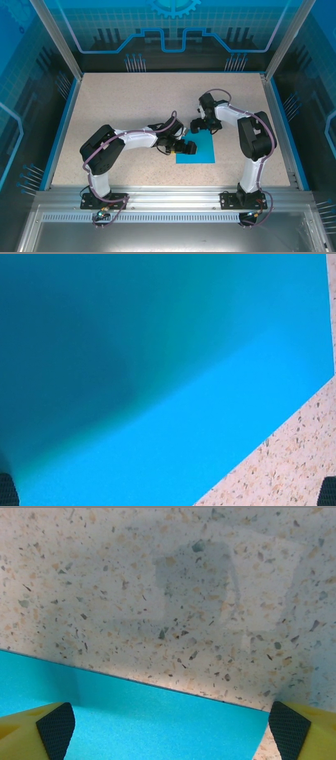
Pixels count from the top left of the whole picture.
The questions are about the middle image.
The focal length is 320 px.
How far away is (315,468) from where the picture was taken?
0.208 meters

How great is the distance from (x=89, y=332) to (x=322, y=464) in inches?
7.27

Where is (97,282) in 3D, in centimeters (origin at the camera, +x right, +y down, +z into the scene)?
(-2.1, -2.9, 9.4)

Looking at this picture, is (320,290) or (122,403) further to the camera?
(320,290)

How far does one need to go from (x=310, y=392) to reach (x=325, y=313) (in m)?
0.044

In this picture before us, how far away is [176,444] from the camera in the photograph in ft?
0.424

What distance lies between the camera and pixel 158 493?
0.426 ft

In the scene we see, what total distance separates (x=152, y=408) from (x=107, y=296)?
0.043 m

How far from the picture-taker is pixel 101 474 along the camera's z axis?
0.111m

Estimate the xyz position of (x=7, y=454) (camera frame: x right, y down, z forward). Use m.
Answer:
(-0.046, 0.021, 0.091)

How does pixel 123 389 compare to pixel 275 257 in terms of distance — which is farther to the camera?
pixel 275 257

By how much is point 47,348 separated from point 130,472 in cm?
5.5

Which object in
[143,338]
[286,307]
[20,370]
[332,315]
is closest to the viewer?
[20,370]

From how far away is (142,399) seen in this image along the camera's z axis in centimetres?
11.4

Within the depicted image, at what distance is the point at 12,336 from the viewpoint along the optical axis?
0.276ft

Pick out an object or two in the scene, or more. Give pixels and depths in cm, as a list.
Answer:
- sheet (144,338): 10.9 cm

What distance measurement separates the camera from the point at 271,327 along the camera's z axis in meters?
0.148

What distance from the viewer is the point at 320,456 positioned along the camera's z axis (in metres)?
0.209
